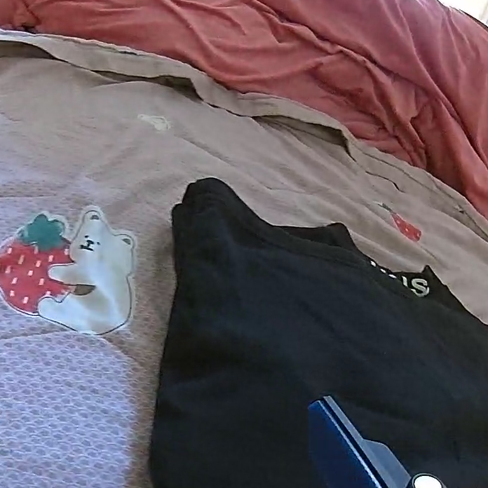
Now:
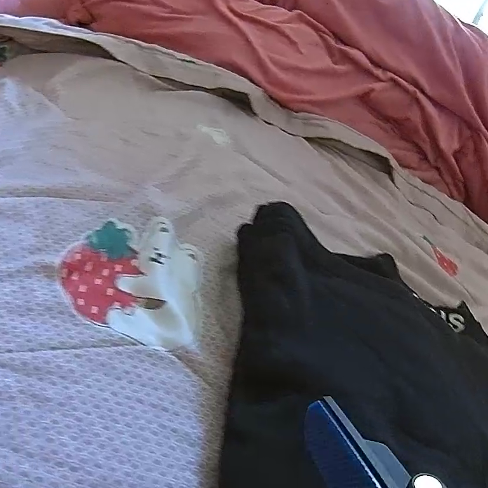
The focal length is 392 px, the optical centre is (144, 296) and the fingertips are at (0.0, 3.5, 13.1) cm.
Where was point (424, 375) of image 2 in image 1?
[380, 342]
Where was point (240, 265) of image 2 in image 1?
[175, 245]
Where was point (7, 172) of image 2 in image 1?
out of view
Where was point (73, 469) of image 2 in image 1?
[2, 452]
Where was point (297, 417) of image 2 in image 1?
[232, 392]
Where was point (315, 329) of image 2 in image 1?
[252, 302]
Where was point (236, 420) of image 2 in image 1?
[168, 398]
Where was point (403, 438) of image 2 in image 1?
[360, 409]
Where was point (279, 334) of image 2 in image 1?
[211, 310]
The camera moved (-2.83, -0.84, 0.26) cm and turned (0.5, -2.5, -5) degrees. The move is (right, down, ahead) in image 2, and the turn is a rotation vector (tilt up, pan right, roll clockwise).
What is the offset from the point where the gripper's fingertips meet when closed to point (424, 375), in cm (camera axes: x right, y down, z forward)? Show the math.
Match in image 1: (380, 342)
Lens distortion: too large to triangulate
Estimated depth: about 20.0 cm
Right of the camera: about 17.9 cm
Down from the camera: about 5.1 cm
Offset = (right, down, depth) - fingertips = (17.9, 5.1, 20.0) - (0.0, 3.5, 13.1) = (17.9, 1.6, 6.9) cm
Between the fingers? no
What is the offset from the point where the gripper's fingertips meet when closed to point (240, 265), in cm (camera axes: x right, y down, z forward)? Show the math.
Match in image 1: (175, 245)
Lens distortion: small
Corrected for the turn = (175, 245) rotated by (-0.5, 2.5, 5) degrees = (196, 252)
Parallax in x = 196 - 240 = -44 px
Pixels from centre = 196 - 144 = 52 px
Depth = (focal length * move right - pixels from centre * move ahead) / parallax = (392 * (-2.83) - 52 * 0.26) / (-44) = (-1109.36 - 13.52) / (-44) = -1122.88 / (-44) = 25.5 cm
Right of the camera: about 6.4 cm
Down from the camera: about -2.1 cm
Offset = (right, down, depth) - fingertips = (6.4, -2.1, 25.5) - (0.0, 3.5, 13.1) = (6.4, -5.6, 12.4) cm
Between the fingers? no
